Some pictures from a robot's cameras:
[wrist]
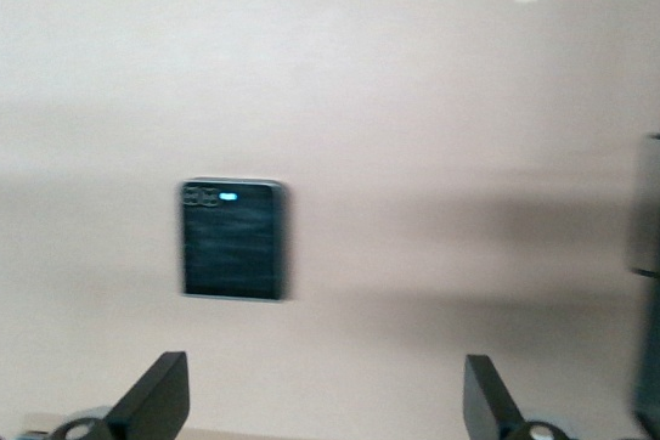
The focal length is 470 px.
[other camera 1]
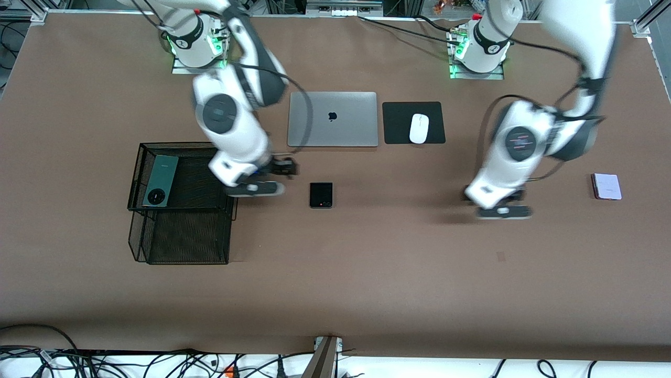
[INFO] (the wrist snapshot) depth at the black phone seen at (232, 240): 33.1 cm
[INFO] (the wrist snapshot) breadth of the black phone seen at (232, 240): 7.7 cm
